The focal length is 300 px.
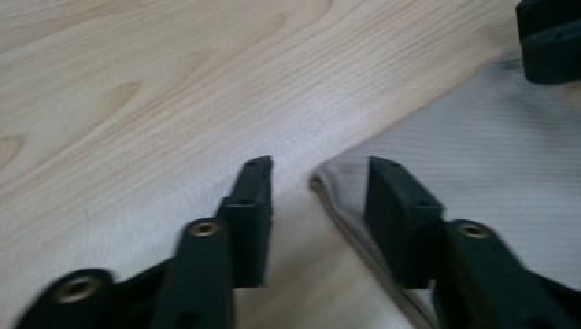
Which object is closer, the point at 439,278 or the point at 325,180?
the point at 439,278

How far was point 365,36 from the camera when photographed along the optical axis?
159 millimetres

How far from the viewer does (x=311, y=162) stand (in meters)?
0.126

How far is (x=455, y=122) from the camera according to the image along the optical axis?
0.139 metres

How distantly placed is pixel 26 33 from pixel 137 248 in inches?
4.98

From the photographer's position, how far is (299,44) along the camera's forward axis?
154 mm

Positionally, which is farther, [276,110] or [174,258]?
[276,110]

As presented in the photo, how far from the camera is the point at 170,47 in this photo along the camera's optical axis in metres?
0.148

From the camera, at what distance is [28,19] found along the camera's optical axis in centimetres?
14.9

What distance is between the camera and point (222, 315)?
0.156 feet

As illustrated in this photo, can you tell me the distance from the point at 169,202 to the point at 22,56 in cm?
10.6

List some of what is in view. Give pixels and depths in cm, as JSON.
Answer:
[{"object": "folded grey cloth", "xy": [480, 170], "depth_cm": 12.9}]

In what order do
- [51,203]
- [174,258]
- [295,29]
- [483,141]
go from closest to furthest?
[174,258] < [51,203] < [483,141] < [295,29]

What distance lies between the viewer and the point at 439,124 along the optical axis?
0.452 feet

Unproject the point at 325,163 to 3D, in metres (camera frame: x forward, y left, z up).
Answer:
(0.125, -0.015, 0.000)

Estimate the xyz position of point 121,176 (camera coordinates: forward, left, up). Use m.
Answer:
(0.118, 0.068, -0.005)

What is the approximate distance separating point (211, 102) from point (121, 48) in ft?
0.185

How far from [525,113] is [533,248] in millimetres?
67
